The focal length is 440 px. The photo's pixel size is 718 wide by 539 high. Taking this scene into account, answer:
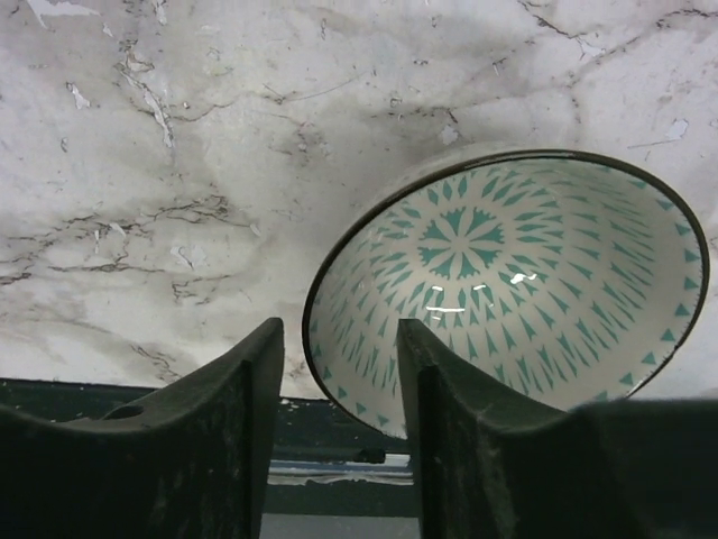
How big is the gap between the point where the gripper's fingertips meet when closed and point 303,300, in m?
0.054

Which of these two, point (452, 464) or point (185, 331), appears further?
point (185, 331)

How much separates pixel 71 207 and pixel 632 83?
208 millimetres

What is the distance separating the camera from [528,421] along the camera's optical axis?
6.6 centimetres

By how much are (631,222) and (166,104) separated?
0.498 feet

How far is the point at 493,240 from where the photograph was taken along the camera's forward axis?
170 mm

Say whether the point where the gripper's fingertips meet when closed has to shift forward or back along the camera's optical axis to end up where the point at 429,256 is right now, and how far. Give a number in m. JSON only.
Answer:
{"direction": "forward", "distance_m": 0.026}

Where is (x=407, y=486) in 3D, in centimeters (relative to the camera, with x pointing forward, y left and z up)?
(29.2, -3.1, -14.3)

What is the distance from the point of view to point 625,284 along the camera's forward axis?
14.5cm

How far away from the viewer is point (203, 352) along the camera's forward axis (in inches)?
8.54

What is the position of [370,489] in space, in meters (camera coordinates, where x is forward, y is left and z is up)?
(0.291, -0.006, -0.144)

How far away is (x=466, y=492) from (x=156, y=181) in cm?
15.0

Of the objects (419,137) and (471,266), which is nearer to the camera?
(419,137)

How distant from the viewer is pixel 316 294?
11.8 centimetres

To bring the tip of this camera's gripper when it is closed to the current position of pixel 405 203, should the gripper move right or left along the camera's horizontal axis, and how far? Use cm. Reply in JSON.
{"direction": "right", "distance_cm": 2.3}

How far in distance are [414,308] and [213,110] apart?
0.348 feet

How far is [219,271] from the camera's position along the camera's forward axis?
18.8 cm

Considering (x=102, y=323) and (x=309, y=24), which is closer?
(x=309, y=24)

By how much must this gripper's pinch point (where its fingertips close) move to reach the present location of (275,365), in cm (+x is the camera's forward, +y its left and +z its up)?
(-1.4, 1.9, -1.0)

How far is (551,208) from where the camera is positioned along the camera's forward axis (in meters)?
0.155

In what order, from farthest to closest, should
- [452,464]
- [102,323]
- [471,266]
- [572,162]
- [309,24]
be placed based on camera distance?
[102,323] → [471,266] → [309,24] → [572,162] → [452,464]

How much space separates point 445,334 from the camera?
187mm

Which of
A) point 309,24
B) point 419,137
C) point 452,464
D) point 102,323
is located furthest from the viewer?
point 102,323

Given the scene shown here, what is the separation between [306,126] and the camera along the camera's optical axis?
0.153 meters

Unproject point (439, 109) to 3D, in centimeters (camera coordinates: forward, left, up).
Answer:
(15.0, -2.7, 5.5)

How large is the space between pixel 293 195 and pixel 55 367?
0.525 feet

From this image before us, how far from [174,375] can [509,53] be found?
209mm
